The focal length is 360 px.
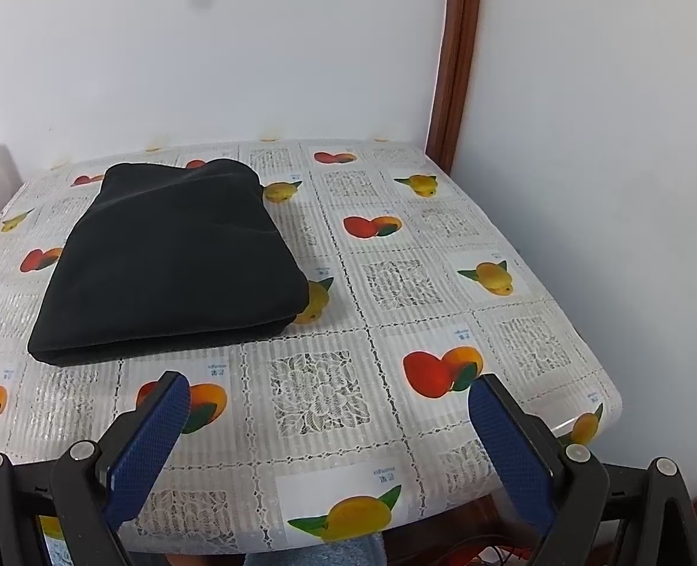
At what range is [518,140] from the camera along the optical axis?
50.0 centimetres

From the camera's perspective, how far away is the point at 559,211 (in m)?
0.450

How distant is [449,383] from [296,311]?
159 mm

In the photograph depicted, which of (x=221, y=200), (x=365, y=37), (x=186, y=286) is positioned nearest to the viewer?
(x=186, y=286)

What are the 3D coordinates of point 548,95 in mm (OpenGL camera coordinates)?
(293, 267, -409)

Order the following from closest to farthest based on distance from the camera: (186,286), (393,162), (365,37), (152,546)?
(152,546)
(186,286)
(365,37)
(393,162)

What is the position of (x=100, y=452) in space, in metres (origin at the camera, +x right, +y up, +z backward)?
(-0.060, -0.043, -0.066)

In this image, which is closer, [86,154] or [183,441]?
[183,441]

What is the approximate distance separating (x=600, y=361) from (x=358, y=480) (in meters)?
0.370

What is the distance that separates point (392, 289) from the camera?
0.414 meters

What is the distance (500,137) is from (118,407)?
0.649 m

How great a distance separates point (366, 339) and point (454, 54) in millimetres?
553

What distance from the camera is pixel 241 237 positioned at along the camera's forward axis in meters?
0.330

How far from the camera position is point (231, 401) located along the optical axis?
0.285 meters

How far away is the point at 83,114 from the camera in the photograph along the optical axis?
1.759 ft

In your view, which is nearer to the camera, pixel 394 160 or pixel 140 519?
pixel 140 519

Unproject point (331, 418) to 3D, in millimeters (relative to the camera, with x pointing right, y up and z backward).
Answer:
(-13, -114, -285)

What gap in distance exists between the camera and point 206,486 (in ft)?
0.746

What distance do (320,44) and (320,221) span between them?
0.359 meters

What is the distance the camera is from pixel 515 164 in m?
0.520

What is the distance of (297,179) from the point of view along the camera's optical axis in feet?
1.928

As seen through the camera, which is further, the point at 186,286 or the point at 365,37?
the point at 365,37

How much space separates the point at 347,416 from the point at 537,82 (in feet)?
1.688
